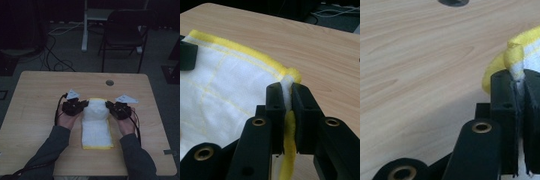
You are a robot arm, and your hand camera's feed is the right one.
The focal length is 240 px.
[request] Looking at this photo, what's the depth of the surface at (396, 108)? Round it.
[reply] 23 cm
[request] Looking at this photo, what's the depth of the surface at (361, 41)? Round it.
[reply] 28 cm
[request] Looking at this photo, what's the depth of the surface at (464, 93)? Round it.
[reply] 24 cm
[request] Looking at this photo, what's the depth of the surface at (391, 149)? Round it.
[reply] 20 cm
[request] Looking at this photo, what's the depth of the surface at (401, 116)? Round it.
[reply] 22 cm
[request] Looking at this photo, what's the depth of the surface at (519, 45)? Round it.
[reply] 10 cm
